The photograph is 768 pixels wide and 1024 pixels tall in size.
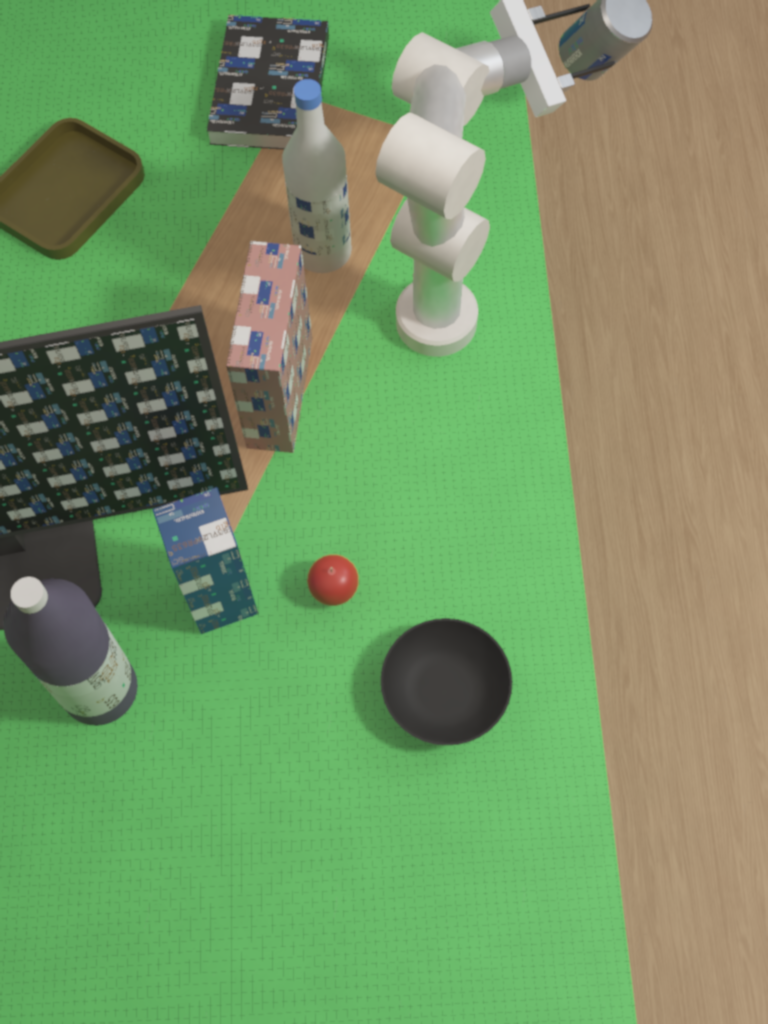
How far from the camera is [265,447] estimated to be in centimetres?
159.8

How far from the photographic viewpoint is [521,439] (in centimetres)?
160.8

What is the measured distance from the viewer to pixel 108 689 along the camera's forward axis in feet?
4.550

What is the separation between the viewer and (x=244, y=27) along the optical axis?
185.2 centimetres

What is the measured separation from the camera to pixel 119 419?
4.251 feet

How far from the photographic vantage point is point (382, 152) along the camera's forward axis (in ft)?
4.399

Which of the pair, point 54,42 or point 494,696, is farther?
point 54,42

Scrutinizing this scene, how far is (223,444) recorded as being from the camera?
138.7 centimetres

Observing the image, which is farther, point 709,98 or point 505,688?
point 709,98

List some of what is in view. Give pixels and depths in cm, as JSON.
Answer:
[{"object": "can", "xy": [604, 35], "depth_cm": 158.5}]

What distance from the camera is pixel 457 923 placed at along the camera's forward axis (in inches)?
54.08

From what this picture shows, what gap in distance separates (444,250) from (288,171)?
8.98 inches

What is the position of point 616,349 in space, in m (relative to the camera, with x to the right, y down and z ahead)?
(0.464, -0.324, 2.593)

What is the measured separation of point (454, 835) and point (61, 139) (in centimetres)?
109.1

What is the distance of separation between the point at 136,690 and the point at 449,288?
0.599 meters

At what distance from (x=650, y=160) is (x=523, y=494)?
1468mm

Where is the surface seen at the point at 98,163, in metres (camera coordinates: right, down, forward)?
(-0.393, -0.480, 1.789)

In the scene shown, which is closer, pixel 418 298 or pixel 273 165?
pixel 418 298
